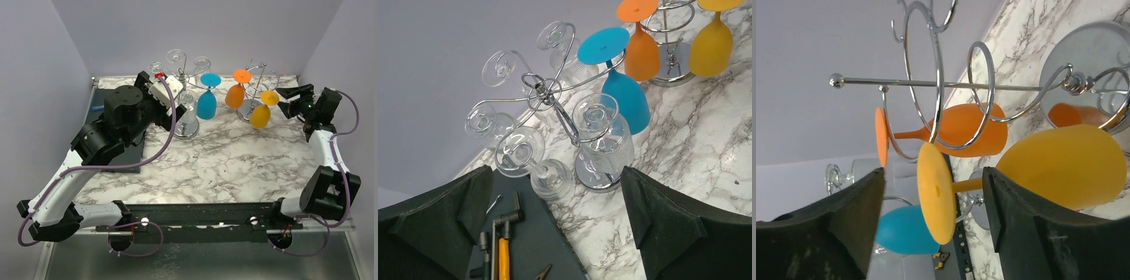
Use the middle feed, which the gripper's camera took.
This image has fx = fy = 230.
Question: Depth to pixel <704, 163>, please. [millimeters]
Answer: About 512 millimetres.

Question: Pixel <584, 161> is how far from the camera (millimeters)?
Answer: About 618 millimetres.

Question: Work out how far pixel <492, 164> is from pixel <551, 129>. [millimeters]
Answer: About 231 millimetres.

Question: How far apart are pixel <704, 163> and pixel <488, 144> in real space, point to point (millimeters)?
Answer: About 461 millimetres.

Question: Compared with pixel <743, 168>, is pixel <551, 129> farther from the camera?
Answer: Yes.

Question: how far is it pixel <743, 168> to pixel <584, 161>
[millimeters]
Answer: About 356 millimetres.

